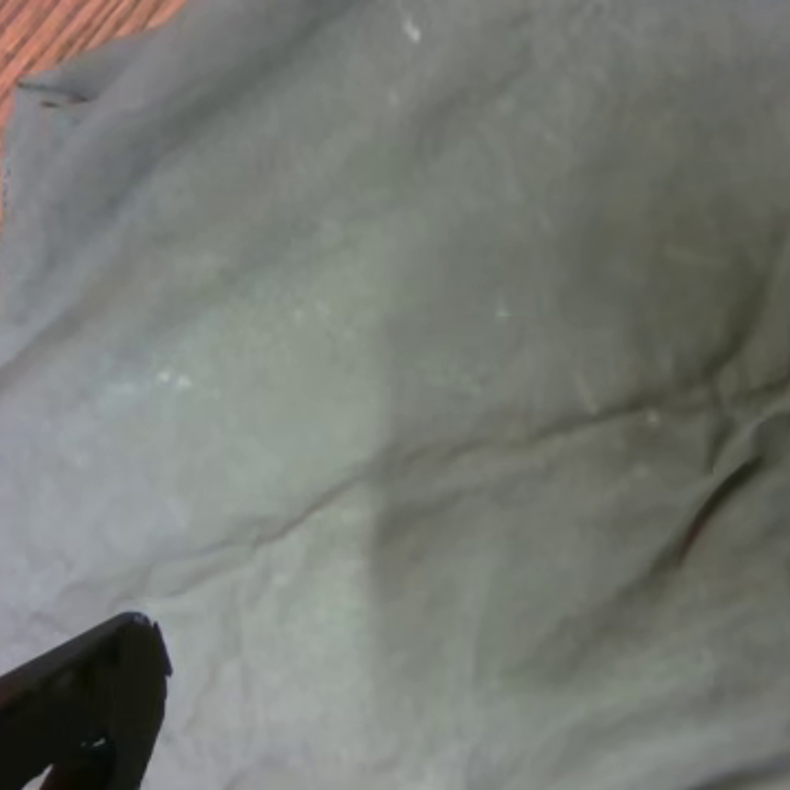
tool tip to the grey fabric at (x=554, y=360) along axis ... 9.5 centimetres
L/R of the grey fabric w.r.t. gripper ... right
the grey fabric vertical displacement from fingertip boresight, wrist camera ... up 0.4 centimetres
